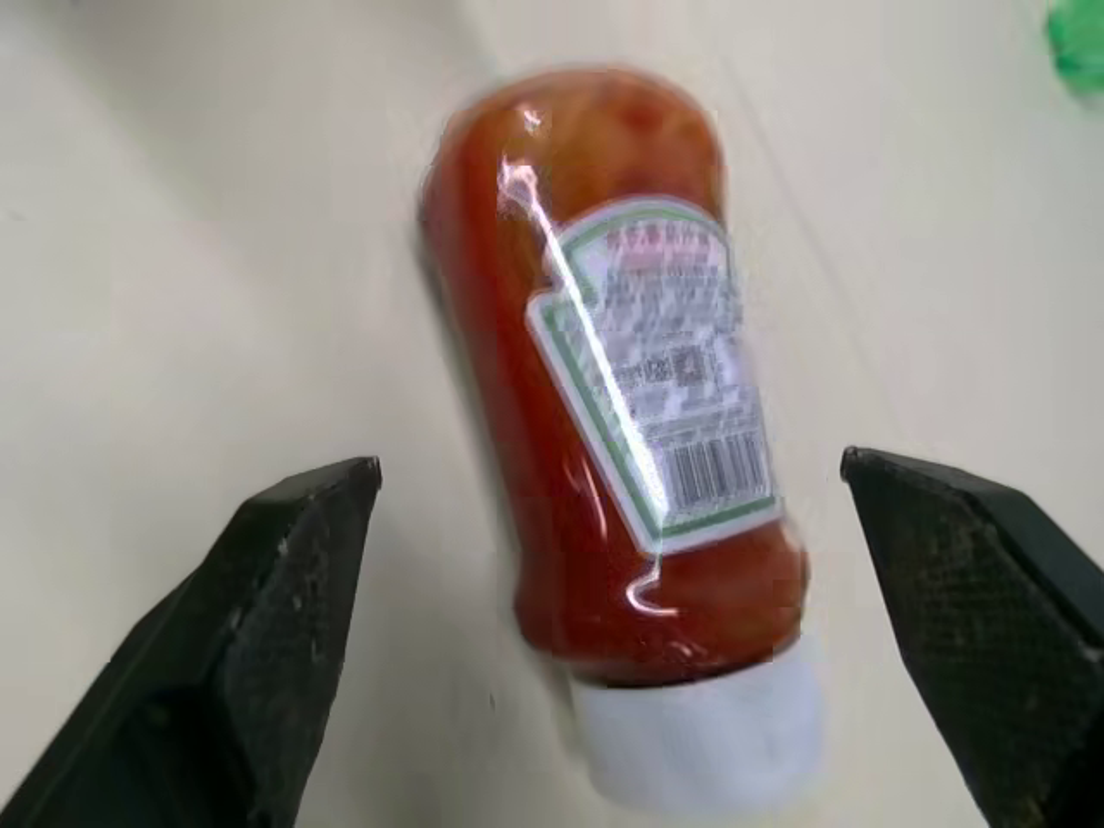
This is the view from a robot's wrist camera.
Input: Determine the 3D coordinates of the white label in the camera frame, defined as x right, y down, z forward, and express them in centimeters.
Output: (1.7, -1.6, 12.5)
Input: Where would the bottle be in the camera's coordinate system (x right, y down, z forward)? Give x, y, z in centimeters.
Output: (0.6, -3.7, 12.7)
